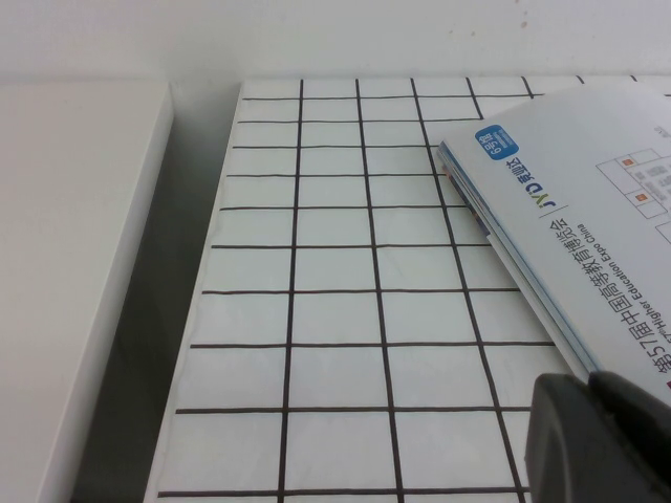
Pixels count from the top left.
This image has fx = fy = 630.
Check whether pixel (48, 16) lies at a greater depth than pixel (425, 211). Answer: Yep
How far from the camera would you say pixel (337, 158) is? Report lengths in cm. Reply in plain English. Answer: 48.2 cm, roughly.
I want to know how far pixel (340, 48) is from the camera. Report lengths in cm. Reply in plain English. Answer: 57.2 cm from the camera.
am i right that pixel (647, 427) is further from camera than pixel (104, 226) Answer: Nope
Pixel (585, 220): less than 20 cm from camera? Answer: Nope
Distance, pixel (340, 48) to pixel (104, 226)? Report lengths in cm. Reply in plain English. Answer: 27.8 cm
